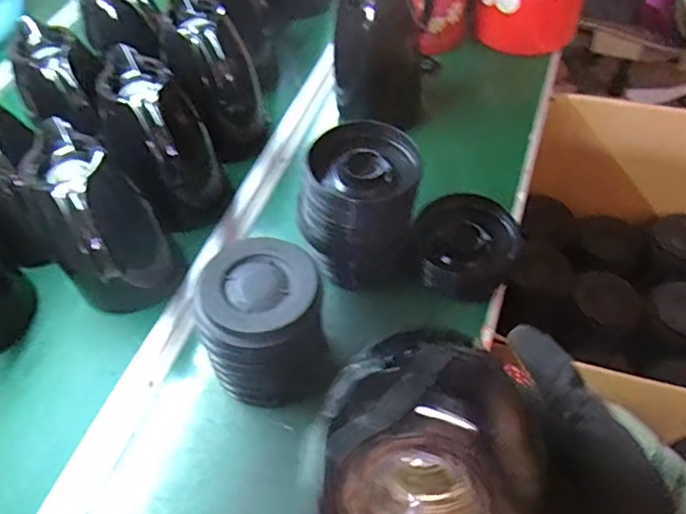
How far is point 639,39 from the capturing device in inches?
56.24

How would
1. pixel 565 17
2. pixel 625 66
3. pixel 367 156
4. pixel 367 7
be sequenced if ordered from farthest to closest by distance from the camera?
pixel 625 66 → pixel 565 17 → pixel 367 7 → pixel 367 156

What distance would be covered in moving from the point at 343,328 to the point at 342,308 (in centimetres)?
2.3

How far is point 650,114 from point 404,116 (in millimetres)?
446

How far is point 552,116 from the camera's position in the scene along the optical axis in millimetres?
969

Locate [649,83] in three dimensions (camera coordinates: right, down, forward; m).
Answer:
(0.899, -0.509, 1.641)

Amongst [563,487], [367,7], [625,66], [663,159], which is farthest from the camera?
[625,66]

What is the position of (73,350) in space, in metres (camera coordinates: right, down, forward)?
(-0.365, 0.126, 0.758)

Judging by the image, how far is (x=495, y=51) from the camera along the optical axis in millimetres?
969

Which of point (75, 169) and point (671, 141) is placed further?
point (671, 141)

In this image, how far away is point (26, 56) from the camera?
69.2 cm

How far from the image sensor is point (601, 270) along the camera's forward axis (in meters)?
0.97

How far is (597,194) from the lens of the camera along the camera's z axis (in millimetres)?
1080

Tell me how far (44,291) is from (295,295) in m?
0.38

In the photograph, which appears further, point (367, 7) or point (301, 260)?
point (367, 7)

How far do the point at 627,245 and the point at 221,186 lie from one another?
0.69 meters

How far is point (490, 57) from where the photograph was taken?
97.8 centimetres

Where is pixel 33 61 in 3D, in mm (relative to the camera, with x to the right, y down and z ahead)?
(-382, -242, 693)

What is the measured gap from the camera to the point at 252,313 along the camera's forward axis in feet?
1.68

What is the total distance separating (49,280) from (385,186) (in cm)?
44.3

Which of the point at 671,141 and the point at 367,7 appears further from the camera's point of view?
the point at 671,141

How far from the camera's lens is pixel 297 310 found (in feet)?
1.70

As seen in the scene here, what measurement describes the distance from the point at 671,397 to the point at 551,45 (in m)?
0.62
